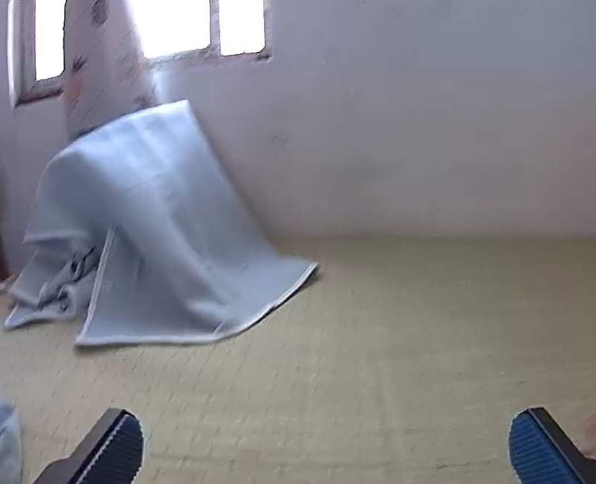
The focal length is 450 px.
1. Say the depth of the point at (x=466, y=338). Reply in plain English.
Maybe 74.9 cm.
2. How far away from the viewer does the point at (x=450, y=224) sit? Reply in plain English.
Around 130.1 cm.
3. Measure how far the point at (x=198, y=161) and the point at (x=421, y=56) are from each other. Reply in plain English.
It comes to 68.4 cm.
